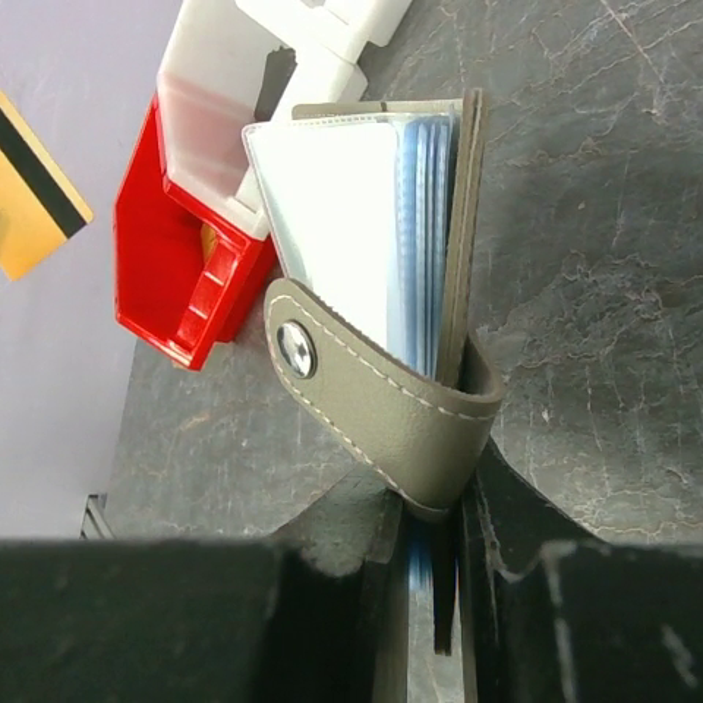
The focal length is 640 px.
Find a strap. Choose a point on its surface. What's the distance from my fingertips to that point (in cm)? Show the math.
Where the fingertips would meet: pixel (435, 425), depth ≈ 15.0 cm
Strap: pixel (412, 425), depth ≈ 9.0 cm
Forward = object depth − fingertip depth = 9.0 − 15.0 = -6.0 cm
Right of the fingertips ≈ -0.3 cm
Down from the fingertips ≈ -0.7 cm
Straight-line distance = √(forward² + right² + down²) = √((-6.0)² + (-0.3)² + (-0.7)²) = 6.0 cm
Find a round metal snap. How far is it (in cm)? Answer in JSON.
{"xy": [296, 347], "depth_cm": 10.3}
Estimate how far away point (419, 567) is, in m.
0.110
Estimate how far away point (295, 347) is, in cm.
10.4
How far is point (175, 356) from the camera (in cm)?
44.9
